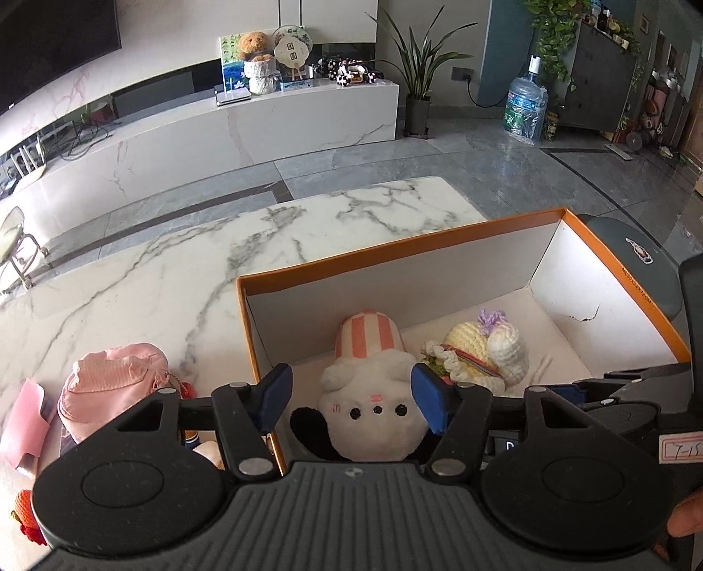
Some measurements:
measured depth of the pink cap at (114, 387)	18 centimetres
greater camera distance (the spot at (343, 47), the white plush animal at (374, 408))	The spot at (343, 47)
z offset the spot at (505, 121) from the orange-rimmed cardboard box at (395, 245)	153 centimetres
3D distance between the long low marble cabinet at (263, 128) and the pink cap at (114, 387)	130 centimetres
